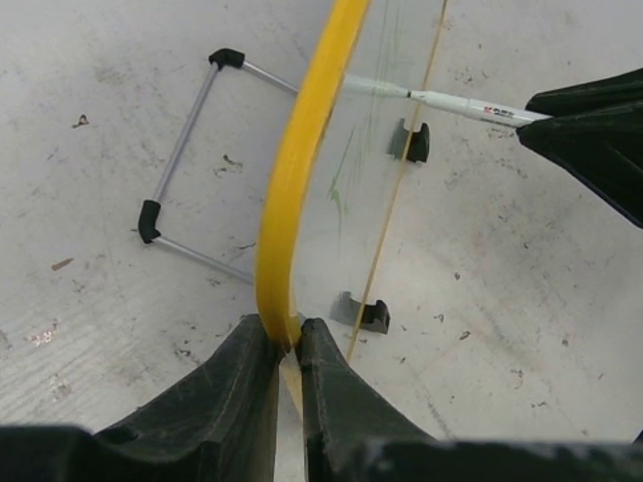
What is the depth value of the point at (x=231, y=308)? Tell me briefly.
Estimated at 14.1 inches.
Can you tell me which is farther away, the point at (x=534, y=79) or the point at (x=284, y=63)? Tell me briefly.
The point at (x=534, y=79) is the farther one.
Depth estimate for the point at (x=165, y=32), please. Tell me briefly.
It's 15.7 inches away.
How far off is the point at (x=33, y=263) from whoever took this picture? Tell me briefly.
I'd say 12.6 inches.
How much is the distance from the point at (x=198, y=275) to the point at (x=221, y=251)? Tell me briefly.
It comes to 0.9 inches.
please estimate depth for the point at (x=221, y=251)
Tell me briefly.
Depth: 14.4 inches.
